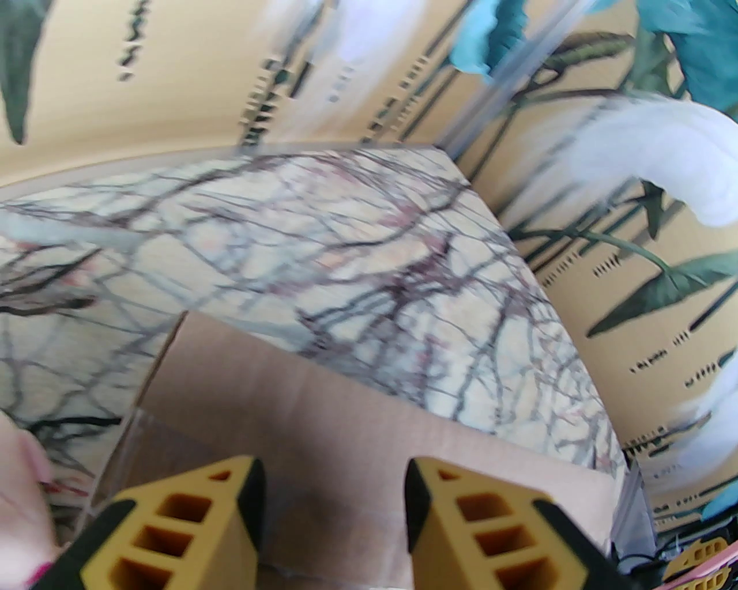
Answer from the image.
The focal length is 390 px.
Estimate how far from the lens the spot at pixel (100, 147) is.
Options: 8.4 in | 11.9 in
11.9 in
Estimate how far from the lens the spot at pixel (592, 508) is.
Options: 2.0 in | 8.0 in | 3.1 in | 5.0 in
5.0 in
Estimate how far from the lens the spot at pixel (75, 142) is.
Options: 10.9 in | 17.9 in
10.9 in
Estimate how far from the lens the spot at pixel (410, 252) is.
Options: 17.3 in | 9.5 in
17.3 in
